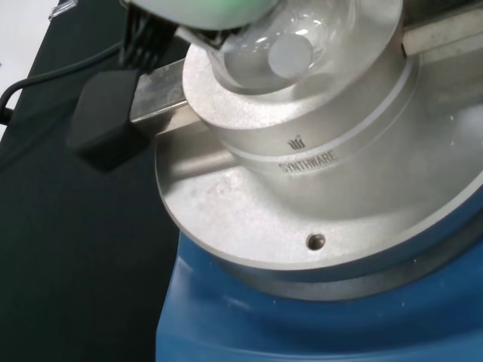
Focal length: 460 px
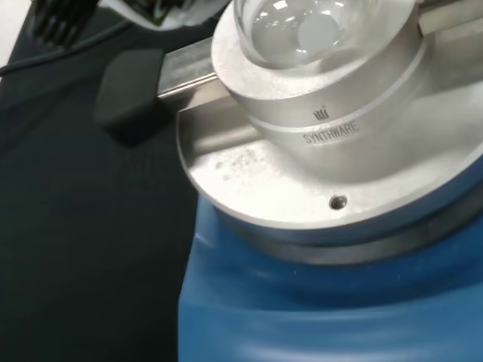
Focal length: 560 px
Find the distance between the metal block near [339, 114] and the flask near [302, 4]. 1.7 in
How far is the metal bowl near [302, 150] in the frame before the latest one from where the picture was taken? 5.7 in
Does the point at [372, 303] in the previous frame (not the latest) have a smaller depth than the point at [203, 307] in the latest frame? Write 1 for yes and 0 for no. 1
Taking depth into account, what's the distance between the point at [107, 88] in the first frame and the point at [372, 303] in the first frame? 5.2 in
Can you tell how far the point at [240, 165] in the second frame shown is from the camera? 8.5 in
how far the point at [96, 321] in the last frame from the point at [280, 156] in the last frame 7.2 in
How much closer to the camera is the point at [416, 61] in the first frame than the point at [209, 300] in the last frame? 3.2 in
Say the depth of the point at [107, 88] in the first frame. 7.6 in
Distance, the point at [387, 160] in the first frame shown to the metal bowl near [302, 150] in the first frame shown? 1.0 in
